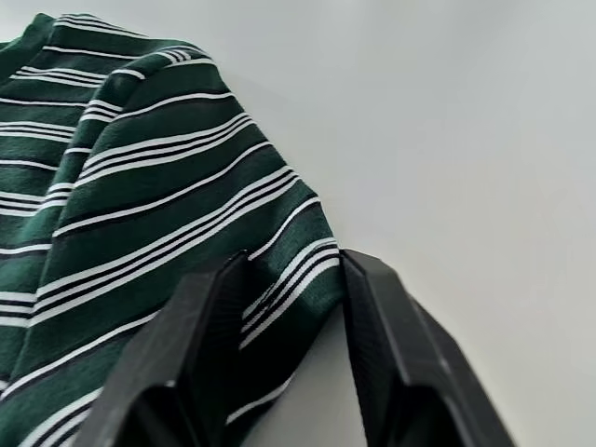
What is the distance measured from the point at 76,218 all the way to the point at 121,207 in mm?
13

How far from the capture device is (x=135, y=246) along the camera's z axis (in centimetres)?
9.5

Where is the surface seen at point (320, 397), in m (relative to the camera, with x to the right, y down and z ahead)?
(0.006, 0.042, 0.076)

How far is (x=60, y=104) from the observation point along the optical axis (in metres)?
0.14

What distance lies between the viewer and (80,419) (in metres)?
0.07

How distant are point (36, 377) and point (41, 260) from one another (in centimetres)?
3.8

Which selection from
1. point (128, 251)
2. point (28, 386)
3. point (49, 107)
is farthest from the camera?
point (49, 107)

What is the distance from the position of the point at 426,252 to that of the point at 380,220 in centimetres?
2.0

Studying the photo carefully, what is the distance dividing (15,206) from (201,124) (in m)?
0.08

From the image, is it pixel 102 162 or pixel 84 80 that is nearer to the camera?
pixel 102 162

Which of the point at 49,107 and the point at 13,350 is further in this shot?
the point at 49,107

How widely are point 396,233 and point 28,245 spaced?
127mm

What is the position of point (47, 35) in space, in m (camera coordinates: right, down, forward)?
(-0.150, -0.122, 0.165)

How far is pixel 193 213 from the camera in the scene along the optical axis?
106 millimetres

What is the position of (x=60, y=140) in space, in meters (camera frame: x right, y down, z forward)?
(-0.105, -0.044, 0.125)

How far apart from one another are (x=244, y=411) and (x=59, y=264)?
2.73 inches

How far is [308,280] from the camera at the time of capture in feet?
0.28

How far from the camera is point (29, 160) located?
116 mm

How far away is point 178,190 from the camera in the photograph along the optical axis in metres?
0.11

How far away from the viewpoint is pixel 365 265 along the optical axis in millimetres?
78

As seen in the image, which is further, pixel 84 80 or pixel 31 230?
pixel 84 80

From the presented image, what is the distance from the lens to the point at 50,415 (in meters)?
0.07

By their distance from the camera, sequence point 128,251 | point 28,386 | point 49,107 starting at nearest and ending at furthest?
point 28,386, point 128,251, point 49,107
